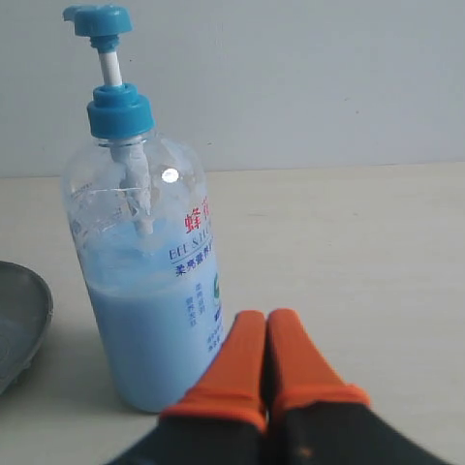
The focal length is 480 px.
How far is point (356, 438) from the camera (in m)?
0.066
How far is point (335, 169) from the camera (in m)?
0.689
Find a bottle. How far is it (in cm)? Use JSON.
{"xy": [136, 193], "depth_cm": 26.8}
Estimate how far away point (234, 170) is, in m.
0.709
